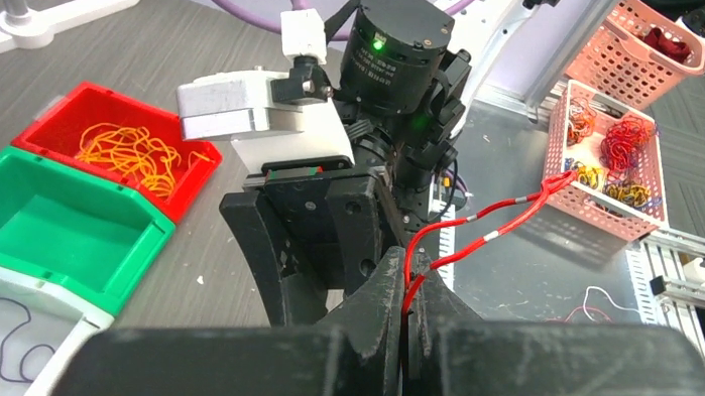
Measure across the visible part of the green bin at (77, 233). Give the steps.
Physical span ≈ 12.1 cm
Edges: (44, 279), (88, 174)
Span in the image = √((88 − 44)² + (279 − 174)²) = 114 px
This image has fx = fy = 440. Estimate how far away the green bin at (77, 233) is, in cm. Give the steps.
Distance = focal length × physical span ÷ span in the image = 440 × 12.1 ÷ 114 = 46.7 cm
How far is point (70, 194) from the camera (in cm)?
50.2
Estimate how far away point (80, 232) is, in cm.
51.4
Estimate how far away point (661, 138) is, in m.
2.663
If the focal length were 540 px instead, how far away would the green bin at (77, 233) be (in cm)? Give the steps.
Distance = focal length × physical span ÷ span in the image = 540 × 12.1 ÷ 114 = 57.3 cm
